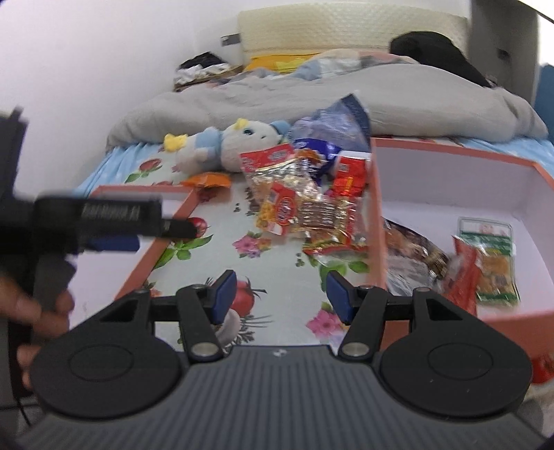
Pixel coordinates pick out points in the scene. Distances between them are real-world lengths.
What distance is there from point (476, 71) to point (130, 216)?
55.28 inches

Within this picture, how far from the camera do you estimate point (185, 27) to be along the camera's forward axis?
1635mm

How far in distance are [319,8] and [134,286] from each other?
6.624ft

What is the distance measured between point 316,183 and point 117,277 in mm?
382

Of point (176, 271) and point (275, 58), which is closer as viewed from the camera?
point (176, 271)

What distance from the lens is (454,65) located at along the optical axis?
0.817 meters

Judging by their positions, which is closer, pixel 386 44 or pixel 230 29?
pixel 386 44

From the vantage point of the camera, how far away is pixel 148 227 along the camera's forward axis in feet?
0.494

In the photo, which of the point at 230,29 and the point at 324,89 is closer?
the point at 324,89

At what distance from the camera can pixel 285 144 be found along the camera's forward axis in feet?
1.604

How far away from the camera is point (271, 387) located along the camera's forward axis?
0.146ft

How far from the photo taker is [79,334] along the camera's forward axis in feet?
0.162

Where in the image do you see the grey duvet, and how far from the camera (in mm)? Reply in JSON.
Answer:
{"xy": [311, 93], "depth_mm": 720}

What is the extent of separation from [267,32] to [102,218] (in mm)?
2046

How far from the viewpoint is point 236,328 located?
0.274 m

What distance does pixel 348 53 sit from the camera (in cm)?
91.7

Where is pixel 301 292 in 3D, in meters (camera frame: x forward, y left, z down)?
(0.306, -0.024, 0.095)

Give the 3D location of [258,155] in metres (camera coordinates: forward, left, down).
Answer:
(0.476, 0.044, -0.112)
